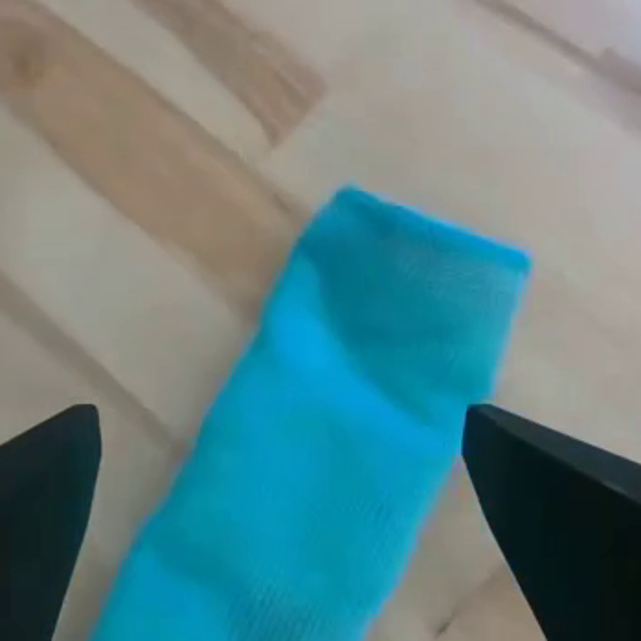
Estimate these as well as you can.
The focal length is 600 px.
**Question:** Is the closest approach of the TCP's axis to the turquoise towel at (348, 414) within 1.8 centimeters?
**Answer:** no

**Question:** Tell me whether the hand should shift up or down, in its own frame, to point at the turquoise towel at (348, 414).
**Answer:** Move the gripper down.

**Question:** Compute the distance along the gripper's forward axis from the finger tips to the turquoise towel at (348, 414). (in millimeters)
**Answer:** Around 72 millimeters to go.

